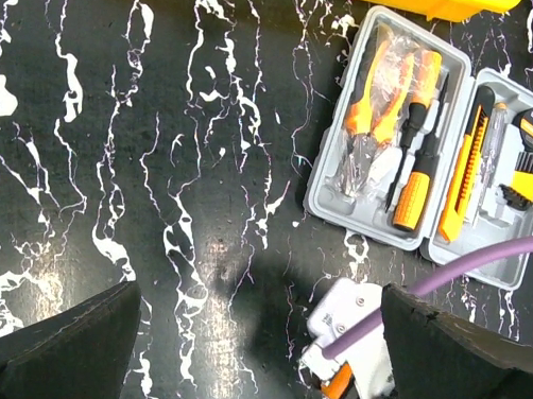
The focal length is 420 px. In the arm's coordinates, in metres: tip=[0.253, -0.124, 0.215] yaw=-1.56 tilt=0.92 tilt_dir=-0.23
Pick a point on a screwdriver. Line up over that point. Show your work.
Screwdriver: at (430, 64)
Going straight down, the gripper lands at: (187, 264)
Error right in the picture ≈ 0.215 m
Error up in the picture ≈ 0.188 m
Picture right, in the arm's axes = (cos(yaw), sin(yaw)) = (cos(-1.56), sin(-1.56)) = (0.011, -1.000)
Picture up, in the arm's axes = (-sin(yaw), cos(yaw)) = (1.000, 0.011)
Move = error right × picture right + error up × picture up = 0.215 × (0.011, -1.000) + 0.188 × (1.000, 0.011) = (0.190, -0.213) m
Target = tip + move = (0.253, -0.124) + (0.190, -0.213) = (0.443, -0.337) m
Length of the move = √(0.190² + (-0.213)²) = 0.285 m
Lined up already (within 0.02 m)? 0.285 ≥ 0.02, so no
